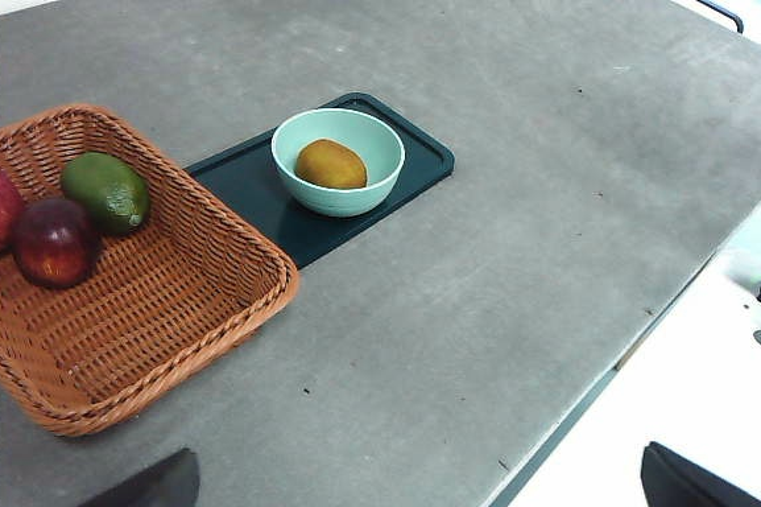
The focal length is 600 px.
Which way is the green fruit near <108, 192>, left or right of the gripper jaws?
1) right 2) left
2

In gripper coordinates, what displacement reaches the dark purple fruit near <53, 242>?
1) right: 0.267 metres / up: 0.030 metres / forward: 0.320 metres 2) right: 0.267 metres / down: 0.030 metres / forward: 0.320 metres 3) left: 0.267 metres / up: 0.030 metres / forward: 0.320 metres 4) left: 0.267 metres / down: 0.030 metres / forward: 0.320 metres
4

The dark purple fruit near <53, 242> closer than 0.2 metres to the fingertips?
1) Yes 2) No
2

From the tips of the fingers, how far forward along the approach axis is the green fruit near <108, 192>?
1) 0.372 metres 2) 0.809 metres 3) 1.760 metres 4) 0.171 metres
1

